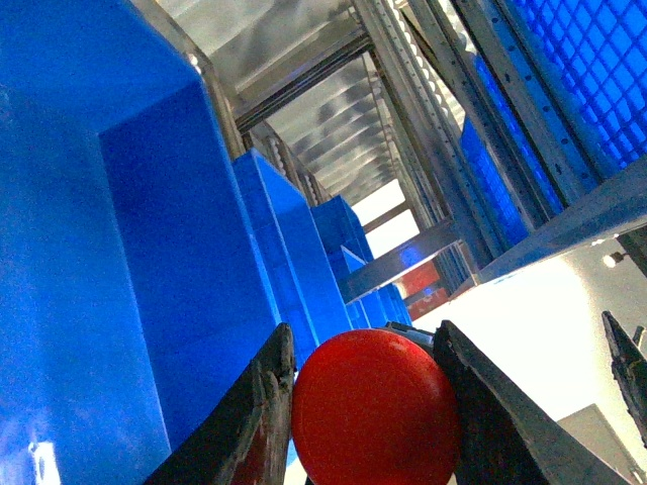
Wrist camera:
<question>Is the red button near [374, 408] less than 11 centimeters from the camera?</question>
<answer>yes</answer>
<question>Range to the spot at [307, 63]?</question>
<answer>around 113.1 centimeters</answer>
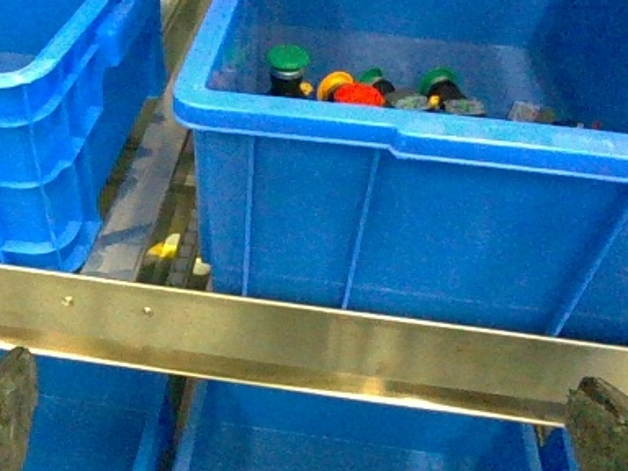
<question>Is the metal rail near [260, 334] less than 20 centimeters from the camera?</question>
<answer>no</answer>
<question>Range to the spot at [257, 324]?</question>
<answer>around 39.5 centimeters</answer>
